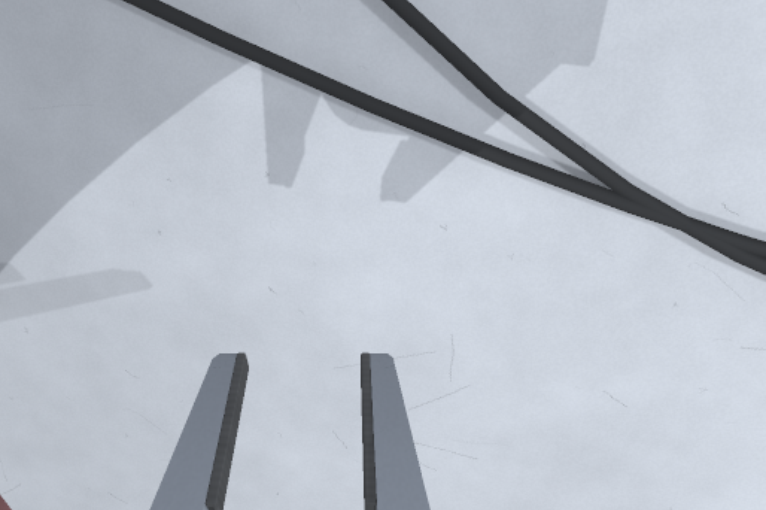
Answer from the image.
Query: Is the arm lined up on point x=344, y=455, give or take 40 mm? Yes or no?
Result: no
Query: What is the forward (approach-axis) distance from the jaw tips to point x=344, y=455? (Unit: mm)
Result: approx. 13 mm
